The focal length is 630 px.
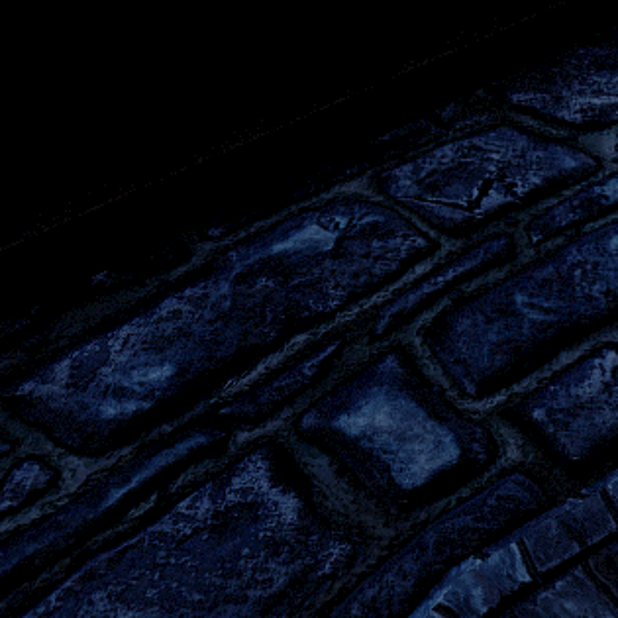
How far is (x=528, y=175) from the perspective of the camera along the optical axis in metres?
2.27

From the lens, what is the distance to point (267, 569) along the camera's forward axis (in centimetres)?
148

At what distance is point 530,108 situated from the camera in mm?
2526

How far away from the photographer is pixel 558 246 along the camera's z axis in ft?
6.69

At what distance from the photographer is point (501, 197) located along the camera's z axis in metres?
2.21

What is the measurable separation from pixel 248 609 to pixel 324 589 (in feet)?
0.57

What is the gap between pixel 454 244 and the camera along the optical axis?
208 cm

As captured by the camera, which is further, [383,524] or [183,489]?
[183,489]

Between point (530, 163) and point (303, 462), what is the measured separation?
1448 mm

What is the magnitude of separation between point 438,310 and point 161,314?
0.84 m

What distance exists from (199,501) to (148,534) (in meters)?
0.13

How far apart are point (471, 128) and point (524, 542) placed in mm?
1690

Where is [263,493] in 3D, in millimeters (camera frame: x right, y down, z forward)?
(-101, 469, 1605)

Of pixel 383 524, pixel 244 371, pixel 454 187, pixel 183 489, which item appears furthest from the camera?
pixel 454 187

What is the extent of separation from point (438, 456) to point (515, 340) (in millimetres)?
456

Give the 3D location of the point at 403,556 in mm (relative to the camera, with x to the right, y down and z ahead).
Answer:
(233, 595, 1460)

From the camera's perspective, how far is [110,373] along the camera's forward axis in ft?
6.19

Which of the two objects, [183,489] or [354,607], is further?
[183,489]

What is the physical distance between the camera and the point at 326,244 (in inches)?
84.0

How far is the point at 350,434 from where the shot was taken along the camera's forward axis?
5.51 feet

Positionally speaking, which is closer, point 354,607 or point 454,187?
point 354,607

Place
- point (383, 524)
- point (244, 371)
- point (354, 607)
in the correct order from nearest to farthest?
1. point (354, 607)
2. point (383, 524)
3. point (244, 371)

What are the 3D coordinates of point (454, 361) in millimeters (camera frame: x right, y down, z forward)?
(435, 158, 1789)
